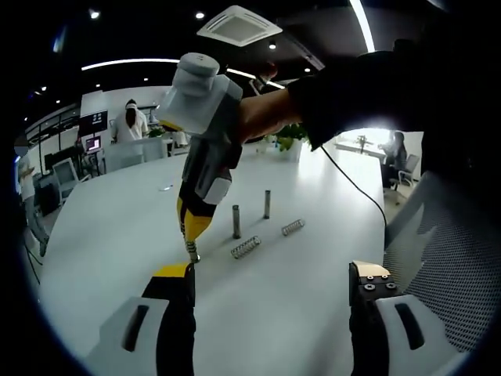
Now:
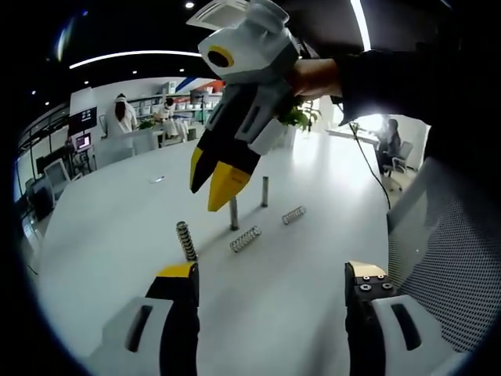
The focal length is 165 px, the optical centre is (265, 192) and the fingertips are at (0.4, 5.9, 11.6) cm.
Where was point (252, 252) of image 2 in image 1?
[253, 260]
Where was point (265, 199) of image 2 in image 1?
[267, 211]
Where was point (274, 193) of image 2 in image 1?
[275, 206]
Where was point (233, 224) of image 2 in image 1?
[236, 233]
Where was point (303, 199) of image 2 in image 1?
[302, 212]
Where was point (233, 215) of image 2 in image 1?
[236, 225]
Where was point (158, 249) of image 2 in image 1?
[162, 253]
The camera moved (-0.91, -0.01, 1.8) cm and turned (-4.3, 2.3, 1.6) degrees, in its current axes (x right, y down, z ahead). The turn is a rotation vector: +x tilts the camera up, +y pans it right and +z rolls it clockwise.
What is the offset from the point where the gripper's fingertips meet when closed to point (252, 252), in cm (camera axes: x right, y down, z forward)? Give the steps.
Match in image 1: (253, 260)
Lens distortion: small
Without the rotation = (253, 260) rotated by (4.3, -2.3, -1.6) degrees = (248, 247)
Shift in y = 247 - 252 = -5 px, too small to triangulate
Estimated depth ≈ 21.0 cm
Right of the camera ≈ -1.7 cm
Down from the camera ≈ 8.0 cm
Offset = (right, down, depth) - fingertips = (-1.7, 8.0, 21.0) - (0.4, 5.9, 11.6) = (-2.1, 2.1, 9.4) cm
Is that point where the fingertips would close? no
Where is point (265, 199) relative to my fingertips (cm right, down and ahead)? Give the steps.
Match in image 1: (267, 211)
Lens distortion: small
Without the rotation = (267, 211) rotated by (4.3, -2.3, -1.6) degrees = (261, 199)
Shift in x = 261 - 265 = -4 px, too small to triangulate
Estimated depth ≈ 31.1 cm
Right of the camera = (x - centre x) · depth / focal length = (265 - 265) · 31.1 / 165 = 0.0 cm
Down from the camera = (y - centre y) · depth / focal length = (199 - 192) · 31.1 / 165 = 1.3 cm
Offset = (right, down, depth) - fingertips = (0.0, 1.3, 31.1) - (0.4, 5.9, 11.6) = (-0.4, -4.6, 19.5) cm
Is that point where the fingertips would close? no
